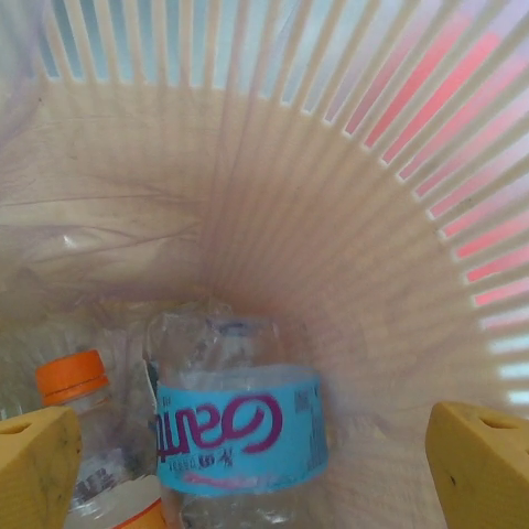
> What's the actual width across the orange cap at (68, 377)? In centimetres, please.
~1.9 cm
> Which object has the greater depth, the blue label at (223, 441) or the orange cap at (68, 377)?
The orange cap
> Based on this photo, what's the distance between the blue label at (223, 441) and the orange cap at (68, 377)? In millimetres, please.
~81 mm
